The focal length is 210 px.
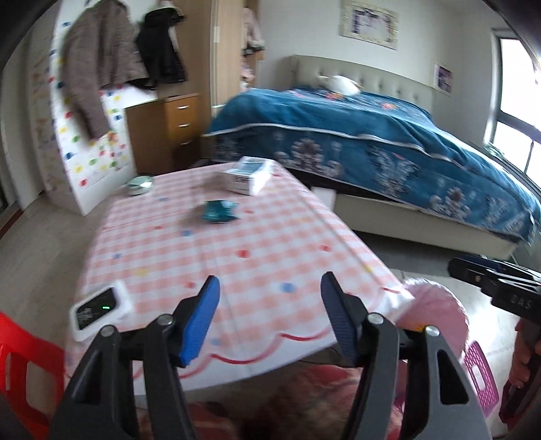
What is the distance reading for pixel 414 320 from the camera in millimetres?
456

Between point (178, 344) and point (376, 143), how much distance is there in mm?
671

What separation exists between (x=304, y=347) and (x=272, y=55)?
9.354ft

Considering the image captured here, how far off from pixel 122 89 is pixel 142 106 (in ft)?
0.91

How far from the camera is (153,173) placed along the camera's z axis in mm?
1432

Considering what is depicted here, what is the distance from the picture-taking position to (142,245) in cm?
27.5

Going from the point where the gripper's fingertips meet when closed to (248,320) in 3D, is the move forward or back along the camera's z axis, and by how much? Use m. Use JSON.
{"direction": "forward", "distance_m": 0.069}

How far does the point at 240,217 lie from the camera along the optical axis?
33.8 centimetres

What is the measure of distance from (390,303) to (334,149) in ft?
1.66

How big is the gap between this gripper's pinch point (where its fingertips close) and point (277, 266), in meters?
0.13

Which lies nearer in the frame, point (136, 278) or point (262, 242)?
point (136, 278)

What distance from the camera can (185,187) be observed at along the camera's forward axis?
41.8 cm

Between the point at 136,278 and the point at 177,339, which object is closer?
the point at 177,339

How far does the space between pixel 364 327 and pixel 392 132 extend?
0.66 m

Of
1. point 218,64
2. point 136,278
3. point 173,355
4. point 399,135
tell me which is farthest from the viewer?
point 218,64

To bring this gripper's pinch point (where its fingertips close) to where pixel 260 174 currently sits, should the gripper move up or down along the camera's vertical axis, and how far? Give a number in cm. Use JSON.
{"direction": "up", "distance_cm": 14.2}

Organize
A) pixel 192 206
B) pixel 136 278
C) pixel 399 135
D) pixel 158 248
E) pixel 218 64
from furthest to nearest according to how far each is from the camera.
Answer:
pixel 218 64 → pixel 399 135 → pixel 192 206 → pixel 158 248 → pixel 136 278

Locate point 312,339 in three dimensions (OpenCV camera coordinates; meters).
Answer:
(0.043, 0.111, 0.185)

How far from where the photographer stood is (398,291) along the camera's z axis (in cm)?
23.4

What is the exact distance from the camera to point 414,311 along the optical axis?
0.45 meters

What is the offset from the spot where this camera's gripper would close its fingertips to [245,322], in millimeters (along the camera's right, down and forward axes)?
(-24, 61, 67)

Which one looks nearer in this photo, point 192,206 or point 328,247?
point 328,247

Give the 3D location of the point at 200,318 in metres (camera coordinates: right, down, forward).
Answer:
(-0.032, 0.041, 0.086)

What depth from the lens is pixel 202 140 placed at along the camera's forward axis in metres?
1.57

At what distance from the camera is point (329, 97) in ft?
5.48

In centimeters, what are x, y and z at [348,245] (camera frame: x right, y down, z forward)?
(11.7, 2.5, 29.6)

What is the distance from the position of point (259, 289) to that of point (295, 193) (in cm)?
23.3
